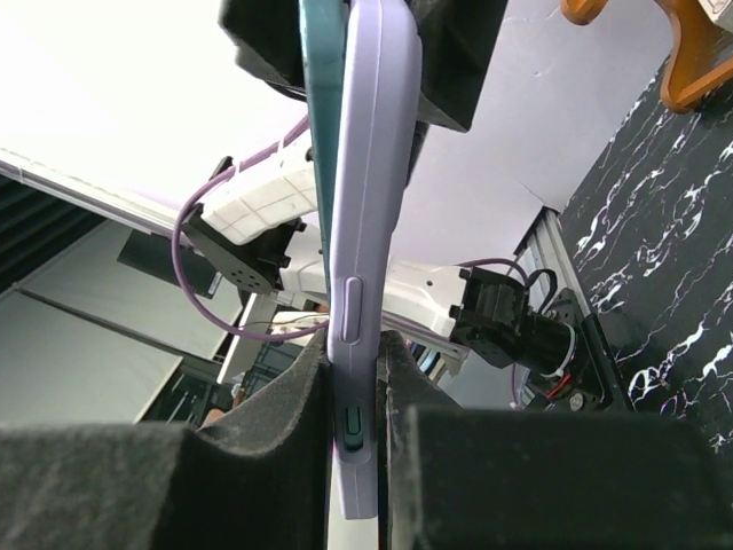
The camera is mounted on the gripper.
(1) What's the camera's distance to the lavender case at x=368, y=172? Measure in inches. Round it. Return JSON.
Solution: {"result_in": 3}
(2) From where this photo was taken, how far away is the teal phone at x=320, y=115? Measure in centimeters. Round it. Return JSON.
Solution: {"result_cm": 9}
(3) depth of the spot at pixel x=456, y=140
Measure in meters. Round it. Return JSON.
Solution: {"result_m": 0.75}
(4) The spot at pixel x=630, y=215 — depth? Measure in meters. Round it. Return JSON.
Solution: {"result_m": 0.55}
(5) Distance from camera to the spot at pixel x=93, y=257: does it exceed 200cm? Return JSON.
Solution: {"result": true}
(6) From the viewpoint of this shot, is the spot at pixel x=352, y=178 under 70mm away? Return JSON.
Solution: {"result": false}
